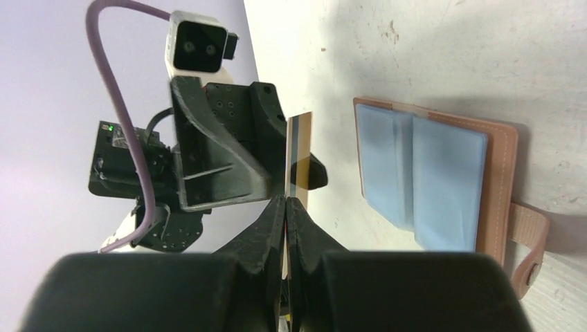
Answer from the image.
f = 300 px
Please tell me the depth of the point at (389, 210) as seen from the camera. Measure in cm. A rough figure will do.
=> 25cm
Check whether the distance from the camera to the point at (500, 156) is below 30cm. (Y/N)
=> Y
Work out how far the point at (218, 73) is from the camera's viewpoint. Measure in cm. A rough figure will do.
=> 27cm
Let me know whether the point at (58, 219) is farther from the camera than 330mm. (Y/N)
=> Y
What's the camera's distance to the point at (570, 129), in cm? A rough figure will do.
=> 12cm
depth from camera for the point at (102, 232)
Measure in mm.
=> 737mm
